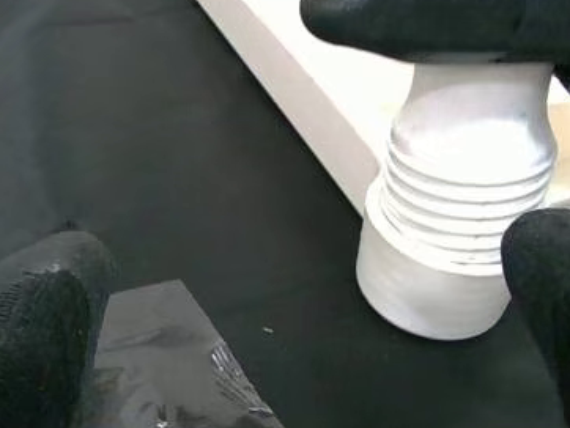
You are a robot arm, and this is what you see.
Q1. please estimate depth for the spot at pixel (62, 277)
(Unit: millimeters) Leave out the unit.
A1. 83

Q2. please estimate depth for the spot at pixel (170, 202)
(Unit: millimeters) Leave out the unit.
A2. 284

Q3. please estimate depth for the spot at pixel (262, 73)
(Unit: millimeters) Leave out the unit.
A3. 331

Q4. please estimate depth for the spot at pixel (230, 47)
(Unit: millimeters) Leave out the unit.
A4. 379

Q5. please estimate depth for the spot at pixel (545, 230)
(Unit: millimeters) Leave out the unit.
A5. 95

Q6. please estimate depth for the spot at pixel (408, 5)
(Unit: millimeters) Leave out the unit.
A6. 136

